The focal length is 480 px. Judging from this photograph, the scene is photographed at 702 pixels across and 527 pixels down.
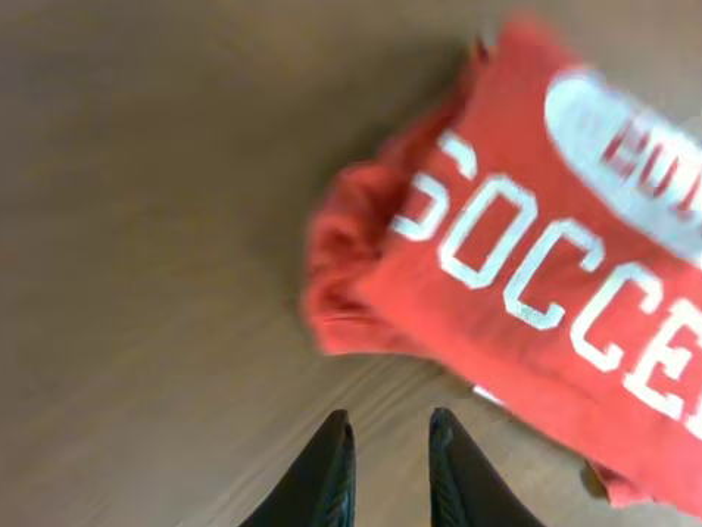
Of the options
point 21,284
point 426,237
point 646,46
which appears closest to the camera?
point 426,237

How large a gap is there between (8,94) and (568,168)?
0.815ft

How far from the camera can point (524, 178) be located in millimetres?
198

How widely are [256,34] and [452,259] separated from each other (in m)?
0.14

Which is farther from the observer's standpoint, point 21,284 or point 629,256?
point 21,284

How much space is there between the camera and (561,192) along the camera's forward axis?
200 millimetres

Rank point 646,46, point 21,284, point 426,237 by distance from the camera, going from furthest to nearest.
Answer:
point 646,46 → point 21,284 → point 426,237

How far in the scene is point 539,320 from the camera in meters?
0.20

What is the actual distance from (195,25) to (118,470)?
0.691ft

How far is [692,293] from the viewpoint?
8.21 inches

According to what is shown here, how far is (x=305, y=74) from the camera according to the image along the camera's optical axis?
0.777 ft

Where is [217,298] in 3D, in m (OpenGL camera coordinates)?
(-0.063, -0.017, -0.234)

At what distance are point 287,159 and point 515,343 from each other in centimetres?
13.7

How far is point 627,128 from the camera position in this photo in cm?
20.3

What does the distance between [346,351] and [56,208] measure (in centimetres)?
14.6

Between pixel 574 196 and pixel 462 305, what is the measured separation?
0.226 ft

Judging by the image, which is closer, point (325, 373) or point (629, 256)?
point (629, 256)

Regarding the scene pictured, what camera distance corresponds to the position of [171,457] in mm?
233

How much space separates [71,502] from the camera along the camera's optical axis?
0.23 m

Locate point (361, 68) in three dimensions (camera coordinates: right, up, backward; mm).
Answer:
(6, 98, -239)

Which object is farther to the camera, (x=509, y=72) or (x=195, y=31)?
(x=195, y=31)

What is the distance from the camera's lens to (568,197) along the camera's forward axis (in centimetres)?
20.0

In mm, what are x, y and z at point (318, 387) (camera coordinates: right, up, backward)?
(-15, -62, -239)
